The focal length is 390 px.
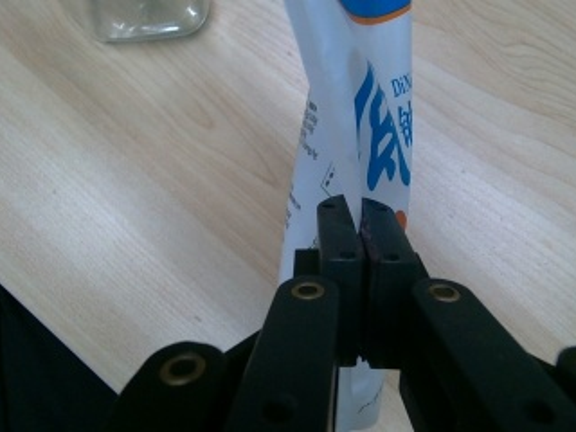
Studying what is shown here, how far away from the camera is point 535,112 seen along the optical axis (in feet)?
0.695

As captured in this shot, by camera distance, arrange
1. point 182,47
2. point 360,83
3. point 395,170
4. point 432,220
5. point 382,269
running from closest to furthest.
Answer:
1. point 382,269
2. point 360,83
3. point 395,170
4. point 432,220
5. point 182,47

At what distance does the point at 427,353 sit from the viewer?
0.065 meters

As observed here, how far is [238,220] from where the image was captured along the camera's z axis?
212mm

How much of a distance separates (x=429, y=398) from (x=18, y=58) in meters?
0.270

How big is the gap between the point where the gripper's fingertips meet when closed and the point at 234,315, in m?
0.113

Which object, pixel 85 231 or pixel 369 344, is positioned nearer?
pixel 369 344

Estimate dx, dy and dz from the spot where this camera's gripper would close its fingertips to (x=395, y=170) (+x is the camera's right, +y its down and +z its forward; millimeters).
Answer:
(17, -22, 16)

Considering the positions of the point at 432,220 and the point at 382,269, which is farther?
the point at 432,220

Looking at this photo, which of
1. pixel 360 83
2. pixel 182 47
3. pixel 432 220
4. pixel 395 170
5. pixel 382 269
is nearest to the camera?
pixel 382 269

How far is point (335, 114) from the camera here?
0.094 metres

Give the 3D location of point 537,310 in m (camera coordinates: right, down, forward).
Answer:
(0.132, 0.050, 0.197)

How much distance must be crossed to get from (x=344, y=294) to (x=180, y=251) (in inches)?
5.80

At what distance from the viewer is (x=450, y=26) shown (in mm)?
222

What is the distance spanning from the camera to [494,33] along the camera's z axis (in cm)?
22.0

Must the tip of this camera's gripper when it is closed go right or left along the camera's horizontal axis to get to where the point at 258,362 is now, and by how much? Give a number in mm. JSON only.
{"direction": "left", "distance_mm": 22}

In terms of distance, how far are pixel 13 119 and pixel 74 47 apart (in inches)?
2.06

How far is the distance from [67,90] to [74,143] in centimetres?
3.1

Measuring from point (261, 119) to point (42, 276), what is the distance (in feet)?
0.464

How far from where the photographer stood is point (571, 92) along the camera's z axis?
8.36 inches

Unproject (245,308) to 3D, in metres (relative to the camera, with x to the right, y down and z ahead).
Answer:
(-0.021, 0.048, 0.205)

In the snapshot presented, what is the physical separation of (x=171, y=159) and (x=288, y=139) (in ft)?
0.212

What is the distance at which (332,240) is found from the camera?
0.286ft

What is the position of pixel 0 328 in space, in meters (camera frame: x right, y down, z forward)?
(-0.161, 0.063, 0.233)

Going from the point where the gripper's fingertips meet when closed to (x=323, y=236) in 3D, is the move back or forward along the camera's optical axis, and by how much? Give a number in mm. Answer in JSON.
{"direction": "back", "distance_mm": 23}

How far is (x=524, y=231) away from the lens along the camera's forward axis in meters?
0.203

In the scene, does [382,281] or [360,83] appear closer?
[382,281]
